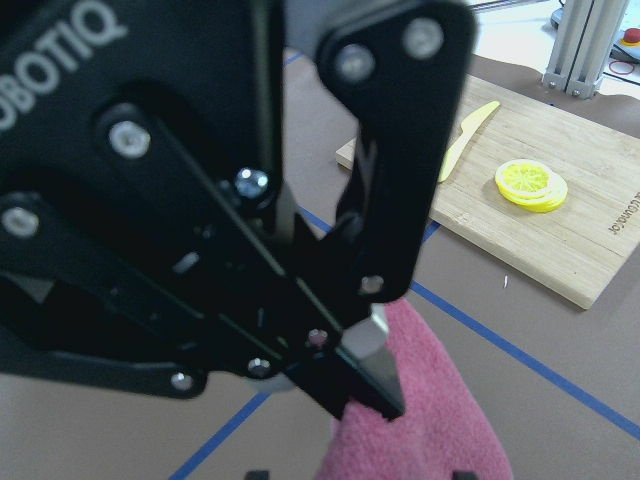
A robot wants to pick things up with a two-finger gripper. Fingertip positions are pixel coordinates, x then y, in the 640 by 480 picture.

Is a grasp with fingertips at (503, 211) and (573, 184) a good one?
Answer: Yes

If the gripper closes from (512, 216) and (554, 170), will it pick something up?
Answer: Yes

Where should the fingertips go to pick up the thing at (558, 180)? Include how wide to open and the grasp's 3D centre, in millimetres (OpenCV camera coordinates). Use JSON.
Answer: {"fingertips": [[489, 193], [571, 189]], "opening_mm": 84, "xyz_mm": [223, -50, 493]}

